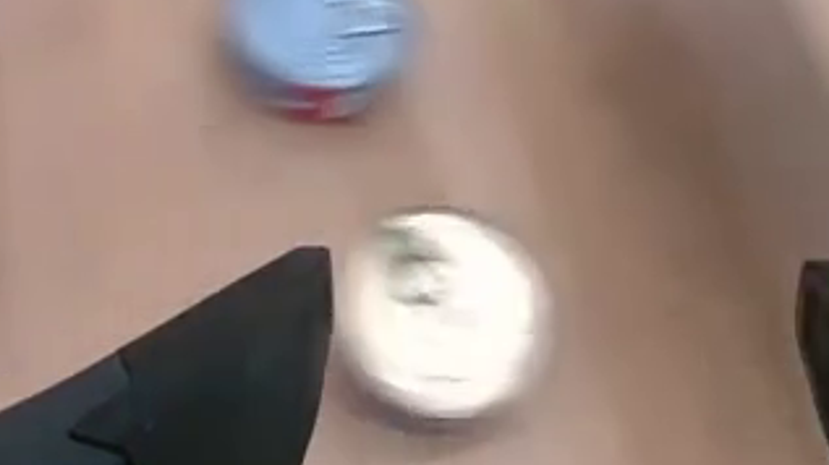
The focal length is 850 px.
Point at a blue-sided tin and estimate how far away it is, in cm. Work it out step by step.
Pixel: (320, 14)
Opposite edges: (223, 30), (414, 30)
Span in pixels = 414 − 223 = 191 px
Actual span ≈ 8.7 cm
Depth = focal length × actual span / span in pixels = 850 × 8.7 / 191 = 38.7 cm
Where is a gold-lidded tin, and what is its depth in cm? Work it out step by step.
Pixel: (443, 322)
Opposite edges: (444, 210), (444, 421)
Span in pixels = 421 − 210 = 211 px
Actual span ≈ 8.4 cm
Depth = focal length × actual span / span in pixels = 850 × 8.4 / 211 = 33.8 cm
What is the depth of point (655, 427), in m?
0.379
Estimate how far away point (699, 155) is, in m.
0.473
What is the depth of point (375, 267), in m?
0.326
